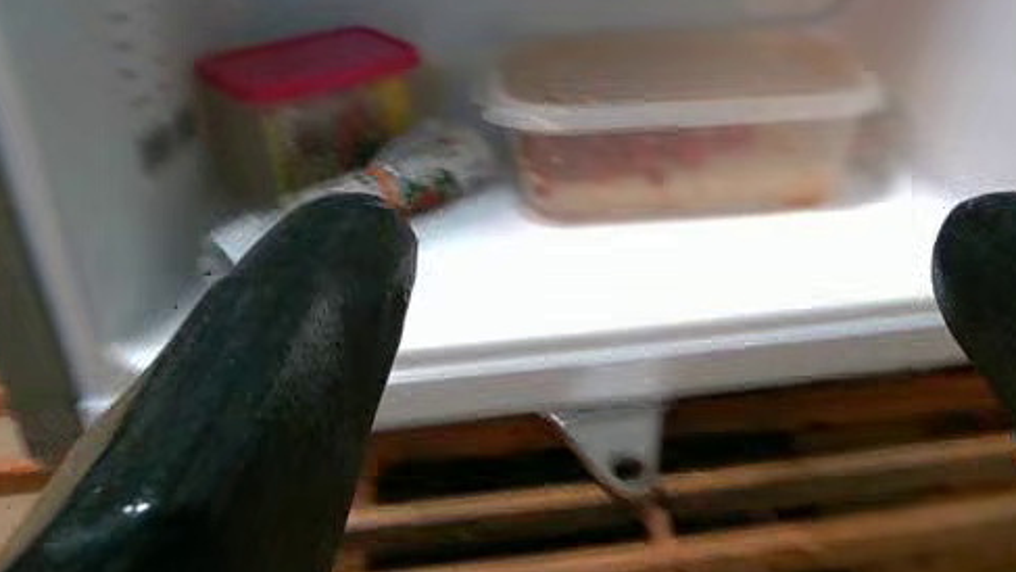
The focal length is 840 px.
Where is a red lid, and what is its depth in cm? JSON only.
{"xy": [311, 65], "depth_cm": 39.2}
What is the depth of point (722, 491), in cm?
29.6
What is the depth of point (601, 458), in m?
0.304
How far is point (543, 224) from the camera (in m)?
0.389
